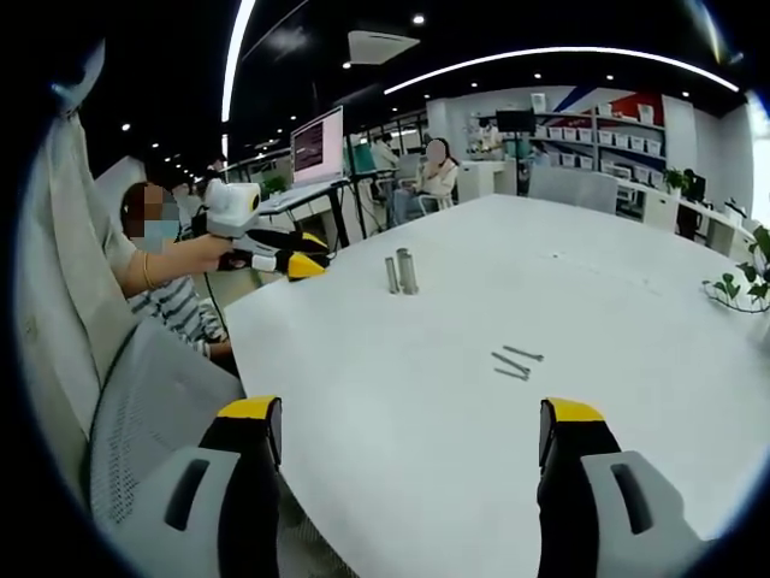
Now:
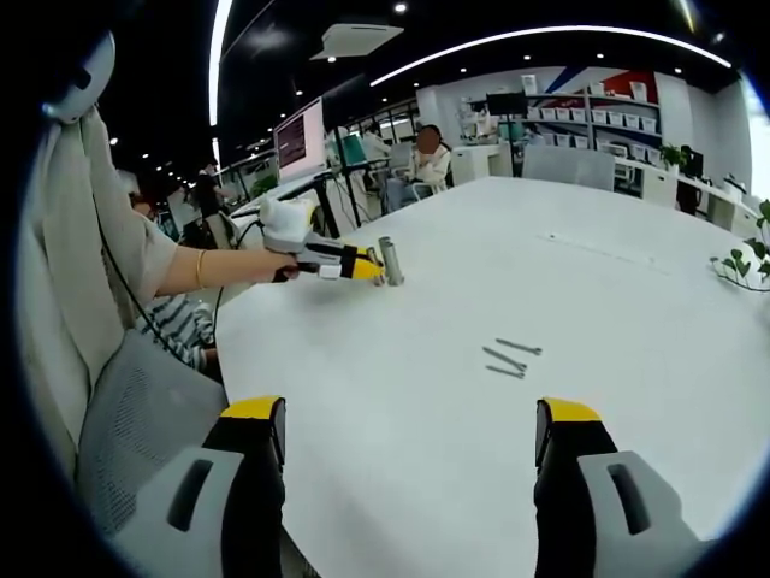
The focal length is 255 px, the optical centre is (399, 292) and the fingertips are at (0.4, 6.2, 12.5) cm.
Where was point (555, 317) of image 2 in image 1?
[556, 329]
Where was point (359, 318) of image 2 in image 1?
[371, 322]
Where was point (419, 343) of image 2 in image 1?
[432, 347]
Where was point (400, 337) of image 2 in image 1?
[414, 341]
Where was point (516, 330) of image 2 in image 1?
[521, 337]
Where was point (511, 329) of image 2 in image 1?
[516, 336]
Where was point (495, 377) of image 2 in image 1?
[501, 380]
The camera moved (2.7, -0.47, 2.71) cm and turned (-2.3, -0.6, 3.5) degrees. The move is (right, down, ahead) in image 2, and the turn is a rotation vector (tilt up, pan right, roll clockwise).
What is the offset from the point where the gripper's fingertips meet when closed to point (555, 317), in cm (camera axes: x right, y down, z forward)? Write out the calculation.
In image 1: (556, 329)
Lens distortion: too large to triangulate
Estimated depth ≈ 26.5 cm
Right of the camera ≈ 18.7 cm
Down from the camera ≈ 3.0 cm
From the fingertips = (right, down, depth) - fingertips = (18.7, 3.0, 26.5) - (0.4, 6.2, 12.5) = (18.3, -3.2, 14.0) cm
Is that point where the fingertips would close? no
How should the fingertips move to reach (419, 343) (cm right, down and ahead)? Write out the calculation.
In image 1: (432, 347)
Lens distortion: too large to triangulate
Estimated depth ≈ 28.3 cm
Right of the camera = (x - centre x) * depth / focal length = (419 - 399) * 28.3 / 255 = 2.2 cm
Down from the camera = (y - centre y) * depth / focal length = (343 - 292) * 28.3 / 255 = 5.7 cm
From the fingertips = (right, down, depth) - fingertips = (2.2, 5.7, 28.3) - (0.4, 6.2, 12.5) = (1.8, -0.5, 15.8) cm
Is that point where the fingertips would close? no
